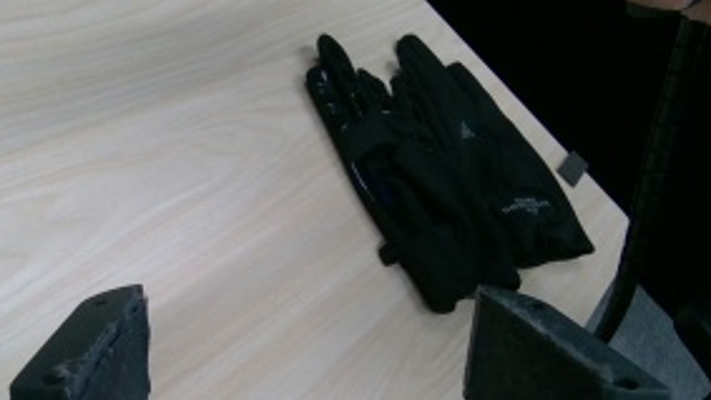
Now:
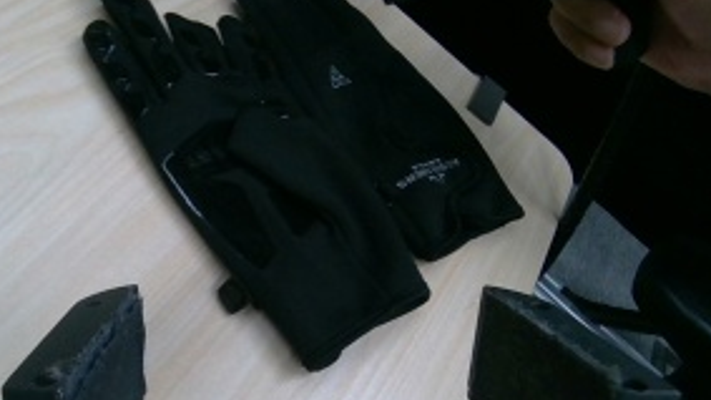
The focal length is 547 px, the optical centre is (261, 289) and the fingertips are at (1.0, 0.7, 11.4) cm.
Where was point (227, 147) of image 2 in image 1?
[392, 160]
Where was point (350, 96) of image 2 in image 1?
[474, 145]
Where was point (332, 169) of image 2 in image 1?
[460, 189]
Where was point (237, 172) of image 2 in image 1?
[396, 177]
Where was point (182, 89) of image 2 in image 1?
[366, 118]
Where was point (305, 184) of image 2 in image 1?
[441, 194]
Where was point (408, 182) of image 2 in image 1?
[511, 209]
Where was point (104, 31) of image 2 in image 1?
[320, 73]
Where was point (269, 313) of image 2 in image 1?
[409, 271]
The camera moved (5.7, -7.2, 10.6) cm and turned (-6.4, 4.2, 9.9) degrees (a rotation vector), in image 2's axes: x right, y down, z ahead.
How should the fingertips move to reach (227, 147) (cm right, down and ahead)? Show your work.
Same point in image 1: (392, 160)
Lens distortion: small
Corrected for the turn = (392, 160) rotated by (6.4, -4.2, -9.9) degrees = (324, 78)
Shift in x = 324 − 227 = 97 px
Pixels from centre = 324 − 261 = 63 px
Depth = (focal length × move right − pixels from centre × move ahead) / shift = (547 × 5.7 − 63 × 10.6) / 97 = (3117.9 − 667.8) / 97 = 2450.1 / 97 = 25.3 cm
Right of the camera = (x − centre x) × depth / focal length = (227 − 261) × 25.3 / 547 = -1.6 cm
Down from the camera = (y − centre y) × depth / focal length = (147 − 289) × 25.3 / 547 = -6.6 cm
From the fingertips = (right, down, depth) − fingertips = (-1.6, -6.6, 25.3) − (1.0, 0.7, 11.4) = (-2.6, -7.3, 13.9) cm
Between the fingers? no
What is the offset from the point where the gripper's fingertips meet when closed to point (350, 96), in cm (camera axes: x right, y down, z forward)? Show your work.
Same point in image 1: (474, 145)
Lens distortion: small
Corrected for the turn = (474, 145) rotated by (6.4, -4.2, -9.9) degrees = (403, 50)
Shift in x = 403 − 350 = 53 px
Pixels from centre = 403 − 261 = 142 px
Depth = (focal length × move right − pixels from centre × move ahead) / shift = (547 × 5.7 − 142 × 10.6) / 53 = (3117.9 − 1505.2) / 53 = 1612.7 / 53 = 30.4 cm
Right of the camera = (x − centre x) × depth / focal length = (350 − 261) × 30.4 / 547 = 4.9 cm
Down from the camera = (y − centre y) × depth / focal length = (96 − 289) × 30.4 / 547 = -10.7 cm
From the fingertips = (right, down, depth) − fingertips = (4.9, -10.7, 30.4) − (1.0, 0.7, 11.4) = (3.9, -11.4, 19.0) cm
Between the fingers? no
